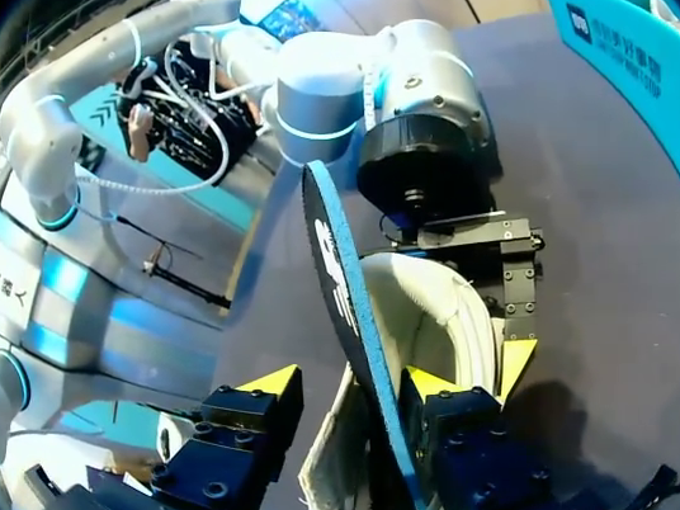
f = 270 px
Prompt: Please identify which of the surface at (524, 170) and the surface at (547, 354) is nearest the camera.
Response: surface at (547, 354)

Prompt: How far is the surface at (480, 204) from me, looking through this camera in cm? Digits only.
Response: 14.7

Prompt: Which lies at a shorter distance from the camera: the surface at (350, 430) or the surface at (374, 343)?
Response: surface at (374, 343)

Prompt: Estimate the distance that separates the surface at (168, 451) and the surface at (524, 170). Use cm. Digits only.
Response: 186.9

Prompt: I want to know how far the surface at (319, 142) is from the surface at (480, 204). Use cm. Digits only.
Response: 20.7

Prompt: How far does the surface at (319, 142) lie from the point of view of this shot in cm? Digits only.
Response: 29.1

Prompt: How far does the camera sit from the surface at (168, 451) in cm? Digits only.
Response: 99.1

